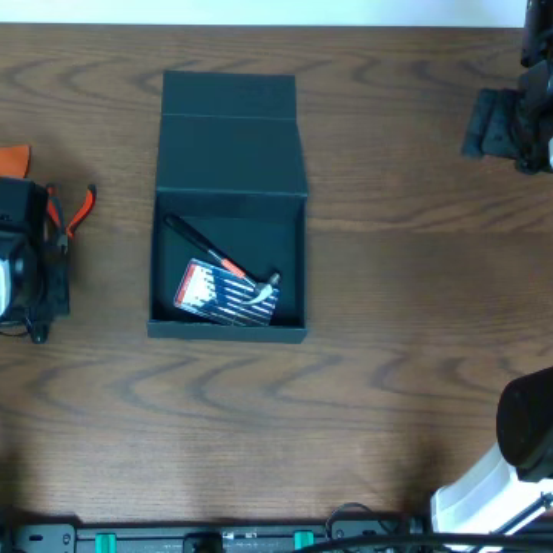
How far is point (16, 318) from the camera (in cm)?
80.0
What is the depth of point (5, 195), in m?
0.702
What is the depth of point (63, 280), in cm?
81.0
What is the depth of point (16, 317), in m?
0.800
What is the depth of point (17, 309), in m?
0.756
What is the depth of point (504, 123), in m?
0.684
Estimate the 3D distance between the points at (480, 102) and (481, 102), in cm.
0.1
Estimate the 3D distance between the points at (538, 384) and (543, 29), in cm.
29.9
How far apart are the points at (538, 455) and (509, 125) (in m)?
0.346
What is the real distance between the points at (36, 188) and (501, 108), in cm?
47.1
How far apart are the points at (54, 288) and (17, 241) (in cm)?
17.7
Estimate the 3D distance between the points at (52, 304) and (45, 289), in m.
0.024
